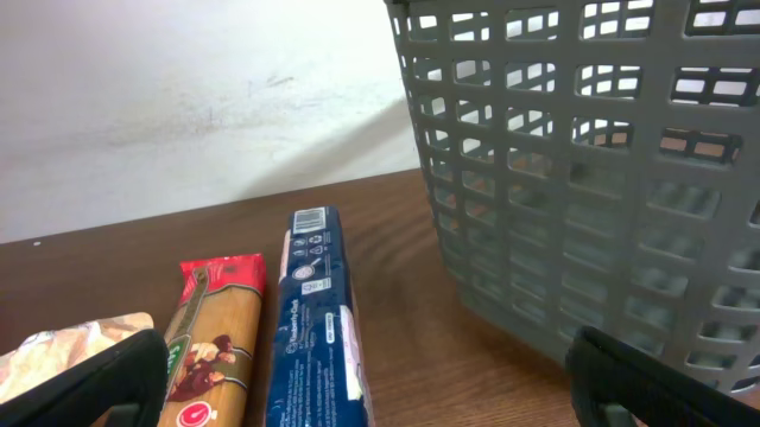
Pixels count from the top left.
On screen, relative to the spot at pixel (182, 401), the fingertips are higher.
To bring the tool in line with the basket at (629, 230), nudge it right.
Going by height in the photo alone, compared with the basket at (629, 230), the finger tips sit lower.
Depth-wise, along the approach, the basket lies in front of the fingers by 3 in.
